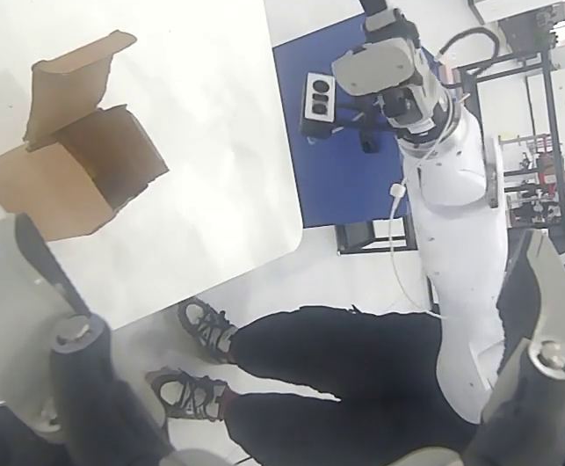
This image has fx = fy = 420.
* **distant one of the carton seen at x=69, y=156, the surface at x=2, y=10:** the surface at x=2, y=10
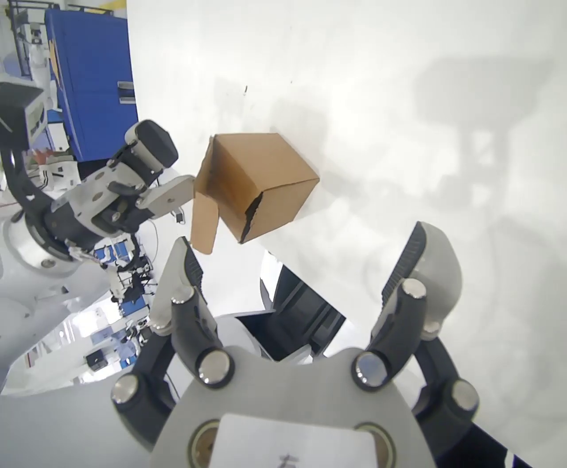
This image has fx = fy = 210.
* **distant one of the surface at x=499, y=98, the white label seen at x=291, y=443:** the surface at x=499, y=98
